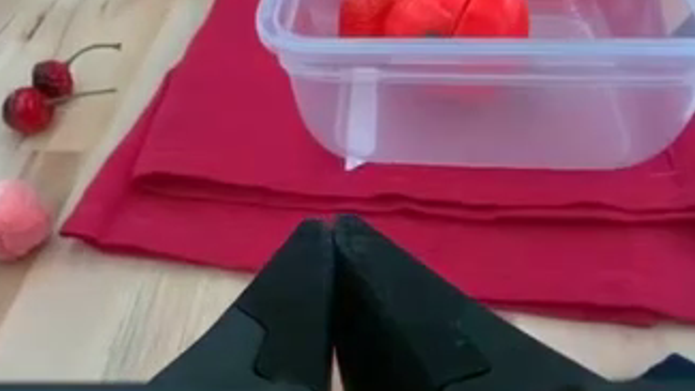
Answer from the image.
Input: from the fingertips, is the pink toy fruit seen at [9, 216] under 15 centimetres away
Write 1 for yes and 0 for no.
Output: 0
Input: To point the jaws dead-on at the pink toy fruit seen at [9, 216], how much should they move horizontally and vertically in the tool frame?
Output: left: 10.7 centimetres and down: 6.8 centimetres
